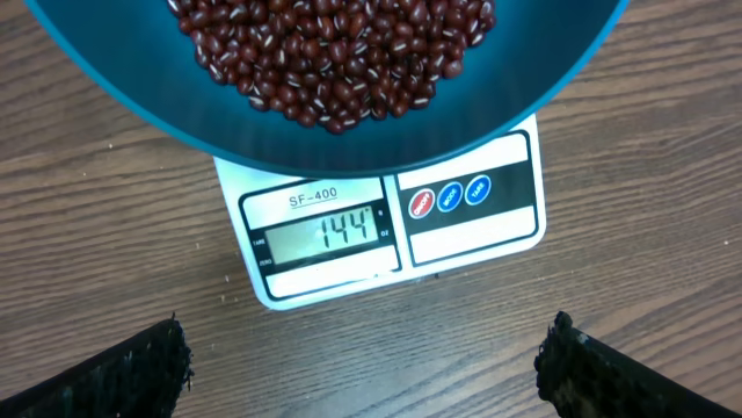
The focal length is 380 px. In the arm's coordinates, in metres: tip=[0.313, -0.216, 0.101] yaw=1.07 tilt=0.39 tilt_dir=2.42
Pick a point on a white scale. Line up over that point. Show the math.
White scale: at (341, 237)
Spot straight below the gripper: (354, 262)
Offset right in the image ≈ -0.006 m
Offset up in the image ≈ 0.013 m
Image right, in the arm's axes = (cos(yaw), sin(yaw)) = (cos(1.07), sin(1.07)) = (0.480, 0.877)
Image up, in the arm's axes = (-sin(yaw), cos(yaw)) = (-0.877, 0.480)
Move = offset right × image right + offset up × image up = -0.006 × (0.480, 0.877) + 0.013 × (-0.877, 0.480) = (-0.014, 0.001) m
New position = tip + move = (0.313, -0.216) + (-0.014, 0.001) = (0.299, -0.215) m
Length of the move = √((-0.014)² + 0.001²) = 0.014 m
Already lined up (within 0.02 m)? 0.014 < 0.02, so yes
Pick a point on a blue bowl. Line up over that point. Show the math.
Blue bowl: at (119, 36)
Spot straight below the gripper: (354, 262)
Offset right in the image ≈ -0.071 m
Offset up in the image ≈ 0.082 m
Image right, in the arm's axes = (cos(yaw), sin(yaw)) = (cos(1.07), sin(1.07)) = (0.480, 0.877)
Image up, in the arm's axes = (-sin(yaw), cos(yaw)) = (-0.877, 0.480)
Move = offset right × image right + offset up × image up = -0.071 × (0.480, 0.877) + 0.082 × (-0.877, 0.480) = (-0.106, -0.023) m
New position = tip + move = (0.313, -0.216) + (-0.106, -0.023) = (0.207, -0.239) m
Length of the move = √((-0.106)² + (-0.023)²) = 0.108 m
Already lined up (within 0.02 m)? 0.108 ≥ 0.02, so no
